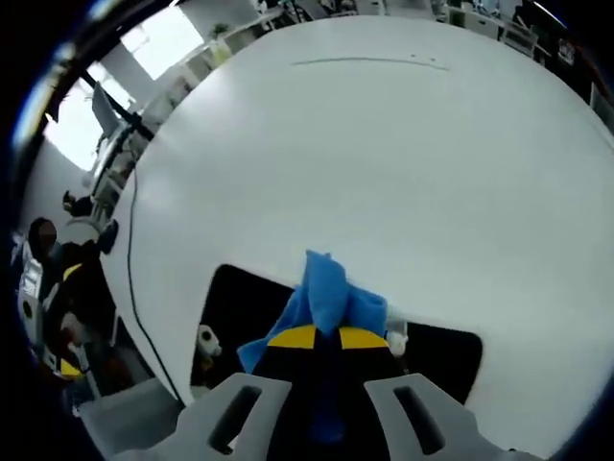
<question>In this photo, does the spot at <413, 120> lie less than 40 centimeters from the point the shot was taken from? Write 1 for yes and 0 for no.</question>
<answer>1</answer>
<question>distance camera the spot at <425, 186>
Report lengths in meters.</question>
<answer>Approx. 0.147 meters.</answer>
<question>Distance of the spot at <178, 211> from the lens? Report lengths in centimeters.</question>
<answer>Approx. 22.5 centimeters.</answer>
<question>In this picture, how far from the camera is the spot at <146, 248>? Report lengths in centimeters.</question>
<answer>Approx. 23.0 centimeters.</answer>
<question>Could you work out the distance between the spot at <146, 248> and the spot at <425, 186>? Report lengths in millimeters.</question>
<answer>Approx. 369 millimeters.</answer>
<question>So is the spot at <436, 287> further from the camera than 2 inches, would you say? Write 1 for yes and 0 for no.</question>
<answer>1</answer>
